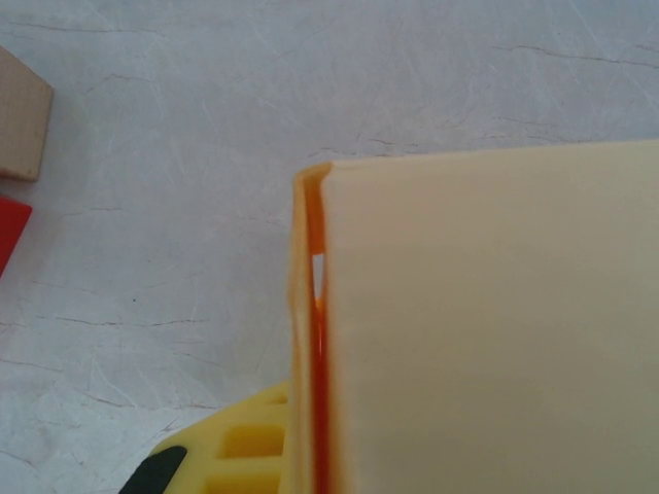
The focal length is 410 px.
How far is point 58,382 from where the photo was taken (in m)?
0.118

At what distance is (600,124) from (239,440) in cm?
15.6

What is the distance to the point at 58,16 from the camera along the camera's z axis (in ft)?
0.405

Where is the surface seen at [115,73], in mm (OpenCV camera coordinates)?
(-65, -54, 124)

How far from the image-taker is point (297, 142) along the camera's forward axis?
13.0cm

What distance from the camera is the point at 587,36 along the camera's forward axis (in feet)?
0.471

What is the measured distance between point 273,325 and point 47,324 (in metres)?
0.066

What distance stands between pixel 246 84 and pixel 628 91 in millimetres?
136

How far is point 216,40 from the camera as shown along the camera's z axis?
5.06 inches

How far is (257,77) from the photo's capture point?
0.129m

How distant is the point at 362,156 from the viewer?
13.2 centimetres

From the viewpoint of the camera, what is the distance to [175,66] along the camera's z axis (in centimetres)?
12.7

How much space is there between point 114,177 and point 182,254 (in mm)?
31

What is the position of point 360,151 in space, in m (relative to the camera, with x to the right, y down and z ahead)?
(0.012, -0.032, 0.132)
